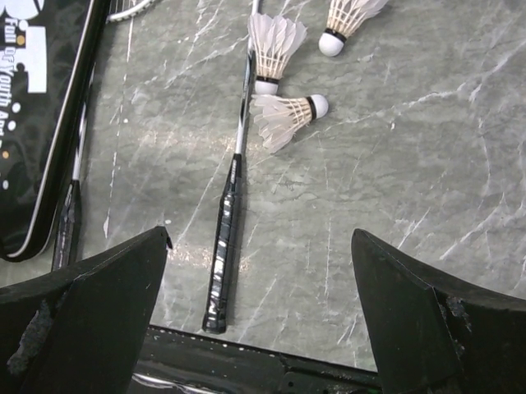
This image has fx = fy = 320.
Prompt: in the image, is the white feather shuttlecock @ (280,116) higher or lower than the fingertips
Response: Higher.

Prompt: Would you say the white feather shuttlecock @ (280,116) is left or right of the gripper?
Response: Right.

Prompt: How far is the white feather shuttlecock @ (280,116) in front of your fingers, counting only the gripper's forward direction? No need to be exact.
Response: 20 cm.

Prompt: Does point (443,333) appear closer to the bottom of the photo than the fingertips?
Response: Yes.

